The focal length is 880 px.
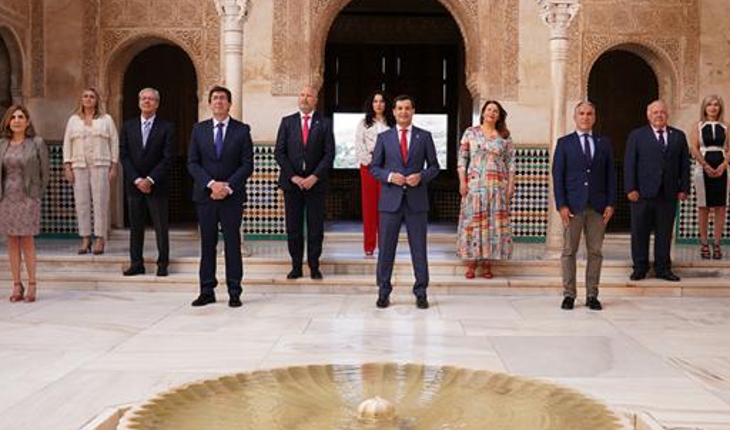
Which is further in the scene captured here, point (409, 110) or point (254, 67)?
point (254, 67)

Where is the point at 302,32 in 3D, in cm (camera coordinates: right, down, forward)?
(-63, -187, 912)

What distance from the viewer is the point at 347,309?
5511 mm

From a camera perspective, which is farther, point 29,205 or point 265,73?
point 265,73

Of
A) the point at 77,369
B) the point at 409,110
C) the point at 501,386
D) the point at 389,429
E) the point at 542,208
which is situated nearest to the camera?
the point at 389,429

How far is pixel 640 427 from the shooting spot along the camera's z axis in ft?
9.25

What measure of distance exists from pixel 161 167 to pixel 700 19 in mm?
5850

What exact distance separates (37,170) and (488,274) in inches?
127

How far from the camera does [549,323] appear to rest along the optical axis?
16.5 ft

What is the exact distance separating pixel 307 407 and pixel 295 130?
380 centimetres

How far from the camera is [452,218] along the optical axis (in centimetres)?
1219

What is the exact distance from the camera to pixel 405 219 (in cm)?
564

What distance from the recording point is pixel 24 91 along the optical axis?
29.9 feet

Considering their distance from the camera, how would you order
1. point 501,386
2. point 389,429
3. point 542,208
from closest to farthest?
1. point 389,429
2. point 501,386
3. point 542,208

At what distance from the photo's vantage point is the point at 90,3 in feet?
30.2

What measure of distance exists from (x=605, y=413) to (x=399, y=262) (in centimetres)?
432

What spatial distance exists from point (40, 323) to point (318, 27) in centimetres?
506

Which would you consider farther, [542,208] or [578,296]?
[542,208]

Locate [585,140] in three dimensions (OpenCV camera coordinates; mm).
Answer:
(1388, -471, 5518)

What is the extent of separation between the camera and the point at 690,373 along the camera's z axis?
12.2ft

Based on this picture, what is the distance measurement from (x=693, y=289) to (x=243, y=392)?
4467mm

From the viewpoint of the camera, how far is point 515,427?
2.39 m

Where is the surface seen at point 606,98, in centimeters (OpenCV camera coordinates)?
(331, -159, 1201)
